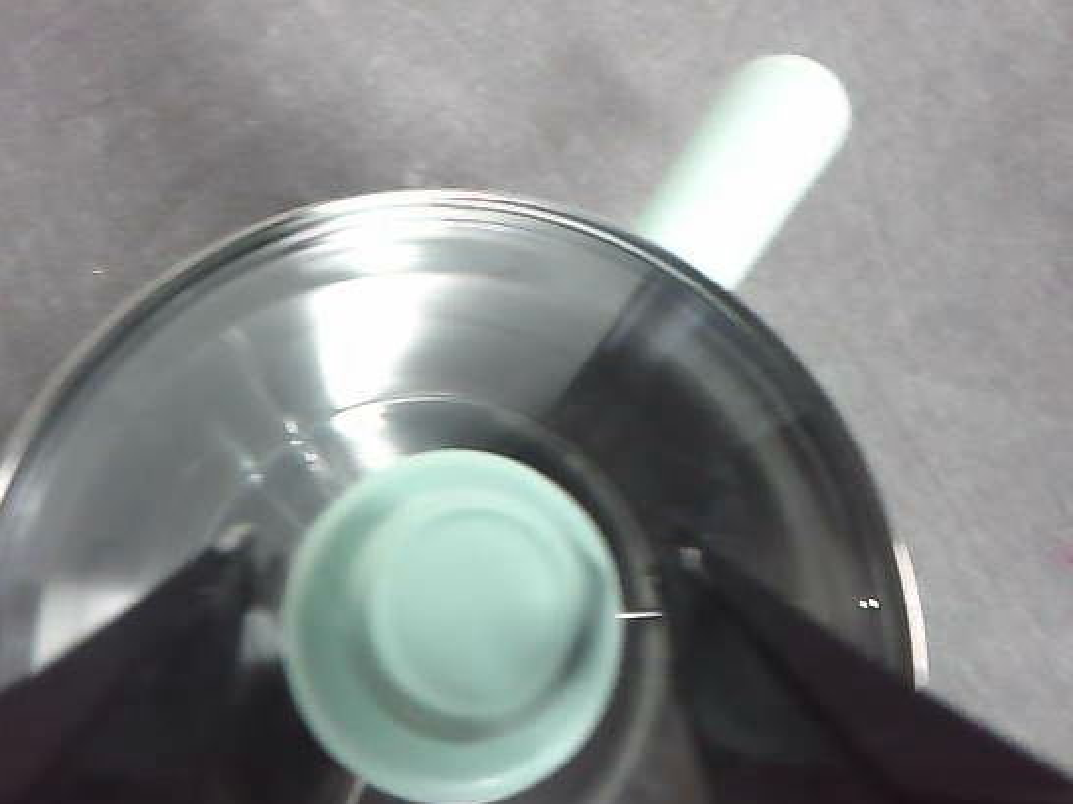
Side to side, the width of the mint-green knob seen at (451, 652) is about 4.7cm.
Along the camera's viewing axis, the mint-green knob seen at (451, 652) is 11.3cm out.
